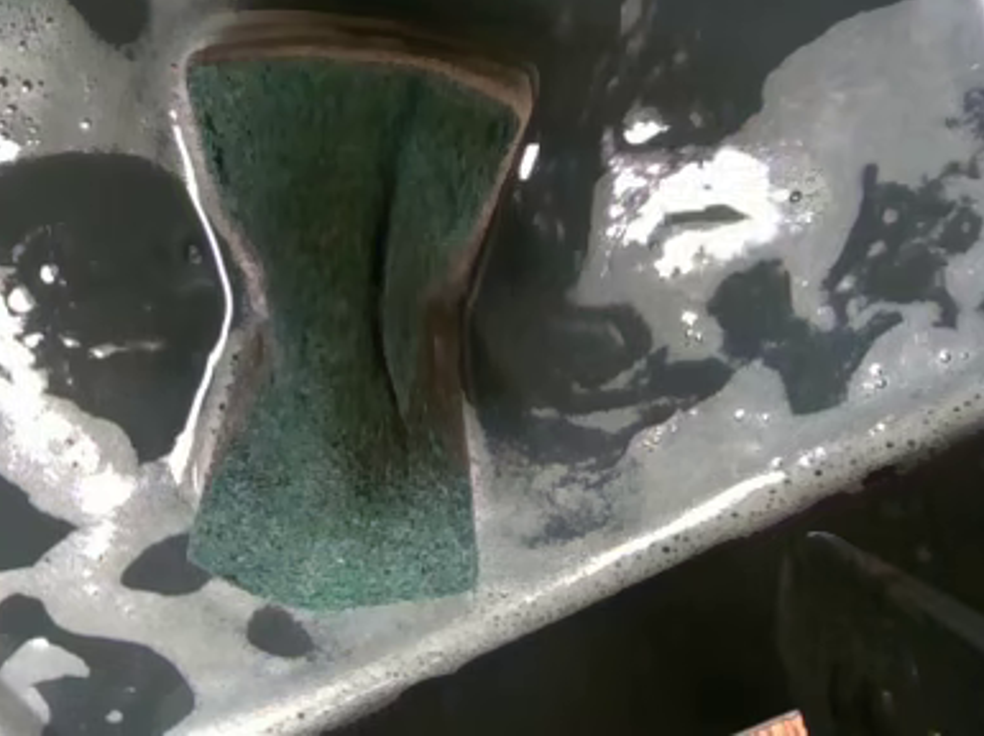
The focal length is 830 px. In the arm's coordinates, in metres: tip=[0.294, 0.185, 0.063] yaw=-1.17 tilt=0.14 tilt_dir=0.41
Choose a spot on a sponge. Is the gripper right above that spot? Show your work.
Sponge: pixel (336, 302)
Spot straight below the gripper: (373, 422)
Gap right in the picture ≈ -0.006 m
Gap up in the picture ≈ 0.020 m
Picture right, in the arm's axes = (cos(yaw), sin(yaw)) = (cos(-1.17), sin(-1.17)) = (0.390, -0.921)
Picture up, in the arm's axes = (-sin(yaw), cos(yaw)) = (0.921, 0.390)
Move = gap right · picture right + gap up · picture up = -0.006 · (0.390, -0.921) + 0.020 · (0.921, 0.390) = (0.016, 0.013) m
Target = tip + move = (0.294, 0.185) + (0.016, 0.013) = (0.310, 0.198) m
Length of the move = √(0.016² + 0.013²) = 0.021 m
Lined up (within 0.02 m)? 0.021 ≥ 0.02, so no
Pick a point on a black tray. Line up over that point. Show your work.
Black tray: pixel (888, 200)
Spot straight below the gripper: (373, 422)
Gap right in the picture ≈ 0.090 m
Gap up in the picture ≈ 0.031 m
Picture right, in the arm's axes = (cos(yaw), sin(yaw)) = (cos(-1.17), sin(-1.17)) = (0.390, -0.921)
Picture up, in the arm's axes = (-sin(yaw), cos(yaw)) = (0.921, 0.390)
Move = gap right · picture right + gap up · picture up = 0.090 · (0.390, -0.921) + 0.031 · (0.921, 0.390) = (0.064, -0.071) m
Target = tip + move = (0.294, 0.185) + (0.064, -0.071) = (0.358, 0.114) m
Length of the move = √(0.064² + (-0.071)²) = 0.096 m
Lined up already (within 0.02 m)? 0.096 ≥ 0.02, so no
